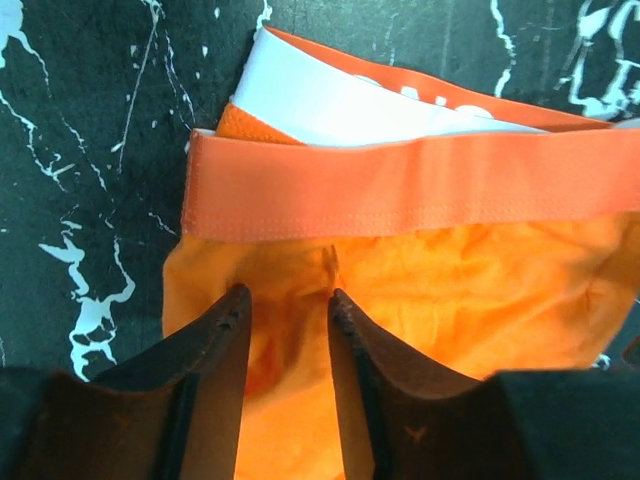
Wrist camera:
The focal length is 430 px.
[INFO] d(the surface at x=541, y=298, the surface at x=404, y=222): 7 centimeters.
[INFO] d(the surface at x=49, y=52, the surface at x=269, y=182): 7 centimeters.
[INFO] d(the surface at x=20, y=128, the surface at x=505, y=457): 14 centimeters.
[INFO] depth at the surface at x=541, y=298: 17 centimeters.
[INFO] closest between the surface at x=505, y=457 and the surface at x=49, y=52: The surface at x=505, y=457.
